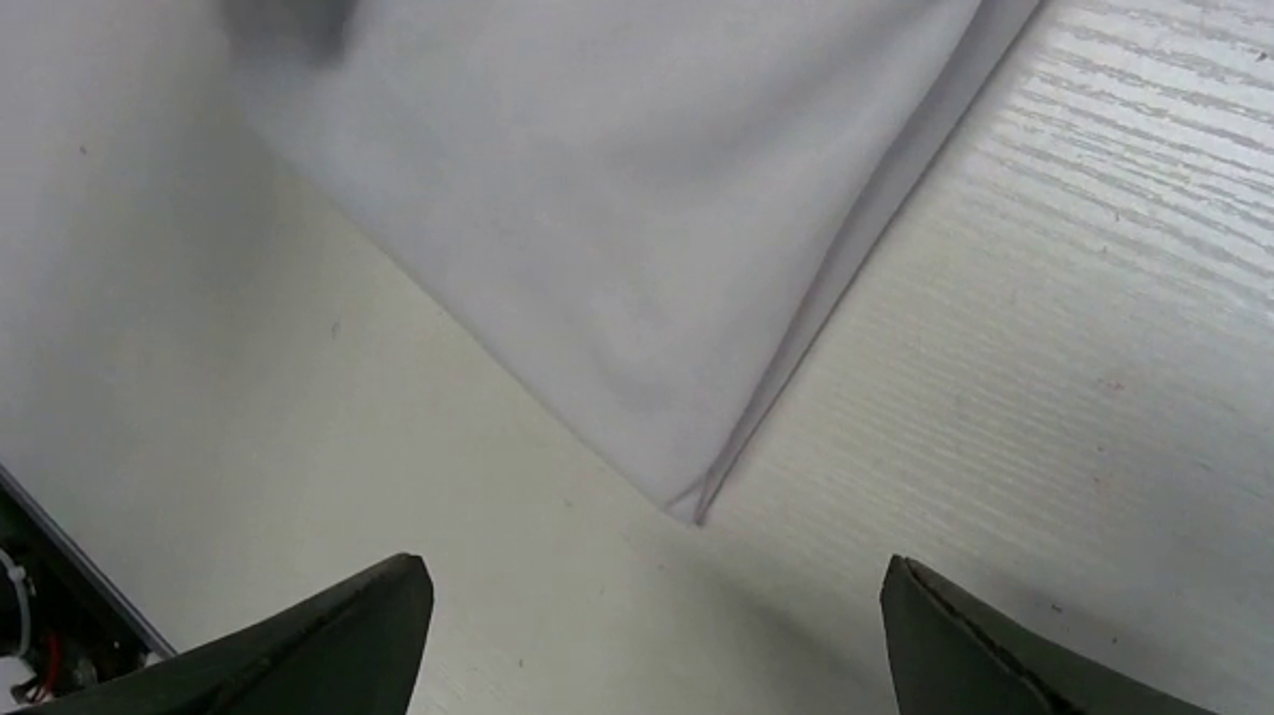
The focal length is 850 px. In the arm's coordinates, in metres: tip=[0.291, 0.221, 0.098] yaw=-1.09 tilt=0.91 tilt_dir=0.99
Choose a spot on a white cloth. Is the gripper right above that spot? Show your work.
White cloth: pixel (639, 162)
Where the gripper would land: (838, 512)
Gap right in the image ≈ -0.059 m
Gap up in the image ≈ 0.094 m
Image right, in the arm's axes = (cos(yaw), sin(yaw)) = (cos(-1.09), sin(-1.09)) = (0.462, -0.887)
Image up, in the arm's axes = (-sin(yaw), cos(yaw)) = (0.887, 0.462)
Move = gap right × image right + gap up × image up = -0.059 × (0.462, -0.887) + 0.094 × (0.887, 0.462) = (0.056, 0.096) m
New position = tip + move = (0.291, 0.221) + (0.056, 0.096) = (0.347, 0.317) m
Length of the move = √(0.056² + 0.096²) = 0.111 m
Lined up (within 0.02 m)? 0.111 ≥ 0.02, so no
